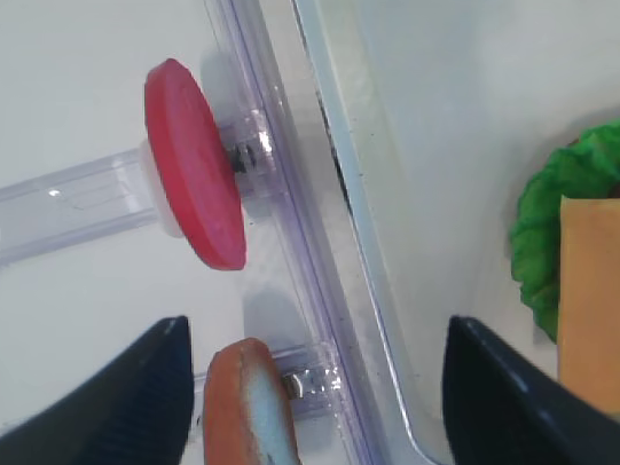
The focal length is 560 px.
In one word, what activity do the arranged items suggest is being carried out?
Assembly
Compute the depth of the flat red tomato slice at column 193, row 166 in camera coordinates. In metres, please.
0.18
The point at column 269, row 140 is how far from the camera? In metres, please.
0.25
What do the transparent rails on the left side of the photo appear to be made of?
The transparent rails appear to be made of clear plastic.
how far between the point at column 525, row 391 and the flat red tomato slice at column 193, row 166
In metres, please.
0.13
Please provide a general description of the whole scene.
A red oval piece and a brown rounded piece rest by transparent rails on the left, while a ruffled green item with a flat tan piece over it is partly visible at the right edge. The surfaces beneath them are pale, and two dark, blurred gripper fingers are visible at the bottom of the view.
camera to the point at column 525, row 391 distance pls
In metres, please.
0.09
